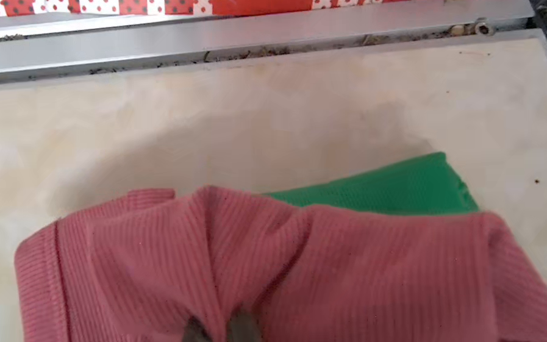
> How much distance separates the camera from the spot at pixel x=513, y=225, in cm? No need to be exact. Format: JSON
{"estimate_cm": 23}
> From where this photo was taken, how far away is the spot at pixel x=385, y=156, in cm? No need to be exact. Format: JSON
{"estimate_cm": 23}
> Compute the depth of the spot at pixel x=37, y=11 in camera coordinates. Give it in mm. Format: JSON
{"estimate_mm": 247}
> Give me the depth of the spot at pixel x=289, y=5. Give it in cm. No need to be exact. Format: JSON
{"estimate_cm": 27}
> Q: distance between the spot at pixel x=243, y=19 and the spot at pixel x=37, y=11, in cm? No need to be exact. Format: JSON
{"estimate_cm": 14}
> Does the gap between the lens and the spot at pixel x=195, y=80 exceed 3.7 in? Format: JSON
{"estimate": true}
